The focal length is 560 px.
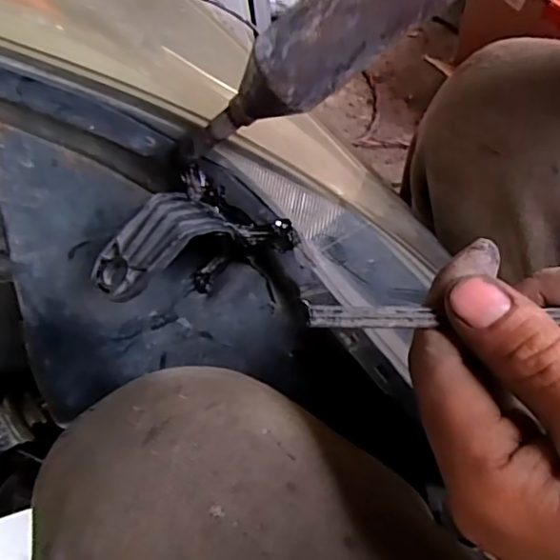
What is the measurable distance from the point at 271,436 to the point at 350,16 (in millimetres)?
141

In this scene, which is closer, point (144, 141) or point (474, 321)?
point (474, 321)

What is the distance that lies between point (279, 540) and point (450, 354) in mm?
78

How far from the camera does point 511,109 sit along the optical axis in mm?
257

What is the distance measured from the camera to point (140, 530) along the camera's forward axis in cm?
17.0

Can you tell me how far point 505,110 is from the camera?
258mm

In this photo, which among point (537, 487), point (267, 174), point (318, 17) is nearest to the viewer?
point (537, 487)

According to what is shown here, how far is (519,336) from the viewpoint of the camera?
158 mm

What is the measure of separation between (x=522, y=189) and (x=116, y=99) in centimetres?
18.7

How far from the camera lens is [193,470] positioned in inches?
7.15

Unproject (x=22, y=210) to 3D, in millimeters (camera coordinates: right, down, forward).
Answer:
(-124, -34, 271)

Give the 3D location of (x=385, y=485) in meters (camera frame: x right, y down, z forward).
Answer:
(0.042, 0.083, 0.227)

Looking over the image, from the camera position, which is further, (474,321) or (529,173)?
(529,173)

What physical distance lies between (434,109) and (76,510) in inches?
9.44

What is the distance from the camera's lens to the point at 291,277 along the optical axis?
24.2 centimetres

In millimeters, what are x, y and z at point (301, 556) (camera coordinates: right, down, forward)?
(7, 86, 176)

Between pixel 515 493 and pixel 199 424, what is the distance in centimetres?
9.9

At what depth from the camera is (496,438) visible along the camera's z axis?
0.156 meters

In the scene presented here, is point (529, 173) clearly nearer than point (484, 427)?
No

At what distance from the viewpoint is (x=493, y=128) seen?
25.8 cm

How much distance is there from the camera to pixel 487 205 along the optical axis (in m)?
0.265

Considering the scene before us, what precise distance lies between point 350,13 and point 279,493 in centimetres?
15.4

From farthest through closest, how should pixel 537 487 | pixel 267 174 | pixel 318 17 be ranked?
pixel 267 174 → pixel 318 17 → pixel 537 487
